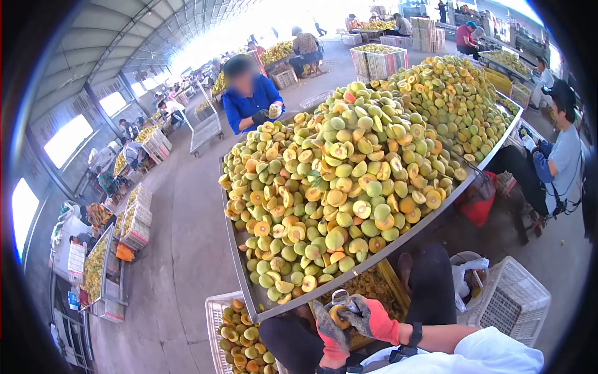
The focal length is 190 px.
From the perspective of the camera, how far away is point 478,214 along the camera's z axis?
848 mm

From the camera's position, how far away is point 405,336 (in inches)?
10.54

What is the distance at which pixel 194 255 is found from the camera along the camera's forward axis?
135.8 cm

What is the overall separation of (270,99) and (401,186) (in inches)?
45.12

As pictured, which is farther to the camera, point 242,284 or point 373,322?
point 242,284

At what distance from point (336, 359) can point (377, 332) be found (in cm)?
10.3

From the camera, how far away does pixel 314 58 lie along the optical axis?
2.62 metres

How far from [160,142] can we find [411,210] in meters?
3.72

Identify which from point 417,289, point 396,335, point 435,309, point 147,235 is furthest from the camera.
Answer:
point 147,235

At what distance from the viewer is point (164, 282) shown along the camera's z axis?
122.1 cm

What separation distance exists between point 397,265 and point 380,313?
656mm

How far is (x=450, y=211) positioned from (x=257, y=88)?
1.52 meters

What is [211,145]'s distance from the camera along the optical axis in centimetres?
236.9

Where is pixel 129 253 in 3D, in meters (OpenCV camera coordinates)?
(-2.037, 0.682, 1.423)

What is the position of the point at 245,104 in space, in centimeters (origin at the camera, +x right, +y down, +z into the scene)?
(-44.4, -67.2, 125.7)

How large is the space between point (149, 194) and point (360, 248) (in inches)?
117.42

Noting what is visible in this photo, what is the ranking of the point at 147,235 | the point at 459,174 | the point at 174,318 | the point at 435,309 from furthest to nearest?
the point at 147,235 → the point at 174,318 → the point at 459,174 → the point at 435,309

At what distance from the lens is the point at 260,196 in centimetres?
78.9

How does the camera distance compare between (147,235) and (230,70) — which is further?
(147,235)

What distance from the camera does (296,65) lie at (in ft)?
9.13

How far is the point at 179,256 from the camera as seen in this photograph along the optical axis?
4.463ft

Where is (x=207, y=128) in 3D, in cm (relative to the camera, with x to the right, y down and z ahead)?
(-149.2, -101.3, 253.1)

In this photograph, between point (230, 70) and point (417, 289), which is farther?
point (230, 70)
